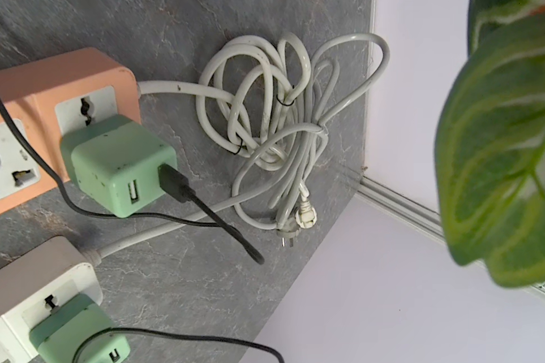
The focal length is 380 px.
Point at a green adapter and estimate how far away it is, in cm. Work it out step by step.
Position in the image: (112, 154)
Opposite edges: (73, 131), (162, 194)
Size in pixels = √((162 − 73)² + (194 − 131)²) = 109 px
Real size ≈ 5.4 cm
Depth = focal length × real size ÷ size in pixels = 380 × 5.4 ÷ 109 = 18.8 cm
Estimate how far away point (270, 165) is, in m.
0.399
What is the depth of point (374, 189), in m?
0.823
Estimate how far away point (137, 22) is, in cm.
23.1
